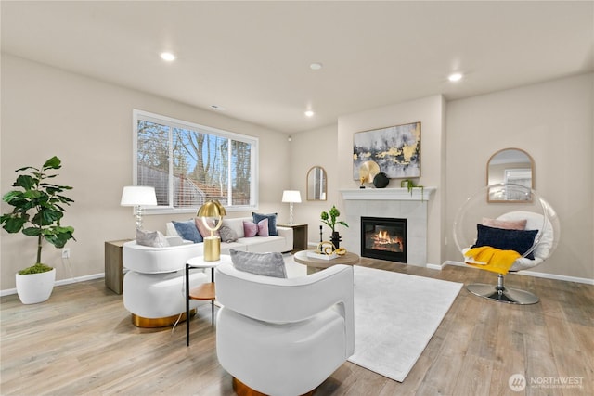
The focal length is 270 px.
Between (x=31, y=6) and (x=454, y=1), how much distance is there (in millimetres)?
3637

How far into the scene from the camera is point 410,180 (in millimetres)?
4734

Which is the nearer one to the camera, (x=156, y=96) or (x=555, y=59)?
(x=555, y=59)

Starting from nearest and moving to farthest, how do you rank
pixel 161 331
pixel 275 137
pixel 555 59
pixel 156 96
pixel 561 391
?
pixel 561 391
pixel 161 331
pixel 555 59
pixel 156 96
pixel 275 137

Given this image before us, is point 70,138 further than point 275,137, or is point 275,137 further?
point 275,137

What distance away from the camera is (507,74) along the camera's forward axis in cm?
370

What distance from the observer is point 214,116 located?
5.31 meters

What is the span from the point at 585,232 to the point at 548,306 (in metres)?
1.65

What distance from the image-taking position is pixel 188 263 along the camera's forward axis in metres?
2.19

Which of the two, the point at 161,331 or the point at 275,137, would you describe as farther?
the point at 275,137

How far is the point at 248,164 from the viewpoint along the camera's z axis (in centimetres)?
608

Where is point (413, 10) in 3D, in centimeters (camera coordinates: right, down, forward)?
(103, -166, 242)

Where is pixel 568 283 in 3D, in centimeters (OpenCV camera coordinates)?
(365, 115, 368)

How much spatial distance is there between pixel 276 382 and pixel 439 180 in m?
4.10

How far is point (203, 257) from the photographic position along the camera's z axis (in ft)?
7.64

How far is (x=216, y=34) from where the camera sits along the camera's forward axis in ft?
9.13

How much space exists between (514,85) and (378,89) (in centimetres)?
199

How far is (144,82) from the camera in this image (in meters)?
3.90

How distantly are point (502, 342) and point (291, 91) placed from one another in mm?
3918

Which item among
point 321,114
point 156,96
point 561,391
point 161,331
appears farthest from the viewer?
point 321,114

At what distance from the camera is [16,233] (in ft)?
10.2

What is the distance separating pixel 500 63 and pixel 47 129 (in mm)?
5706

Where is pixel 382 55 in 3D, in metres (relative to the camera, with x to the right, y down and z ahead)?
(1.00, -1.67, 3.19)
